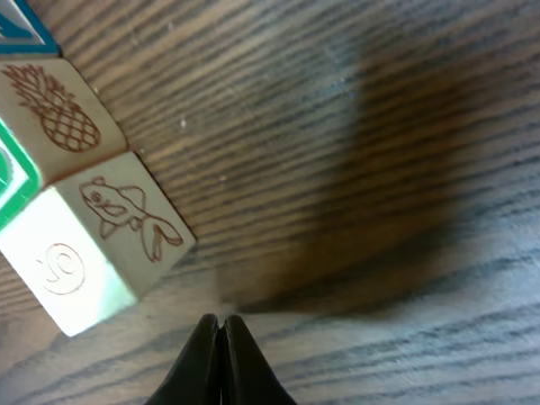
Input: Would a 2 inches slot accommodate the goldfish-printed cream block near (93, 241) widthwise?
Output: Yep
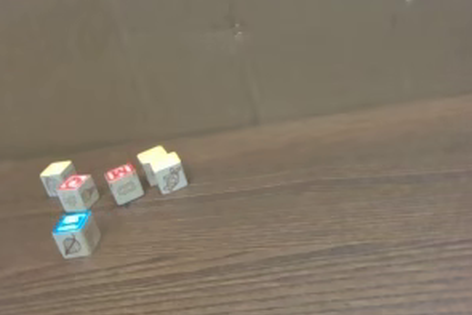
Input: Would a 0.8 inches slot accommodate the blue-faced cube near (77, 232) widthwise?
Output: Nope
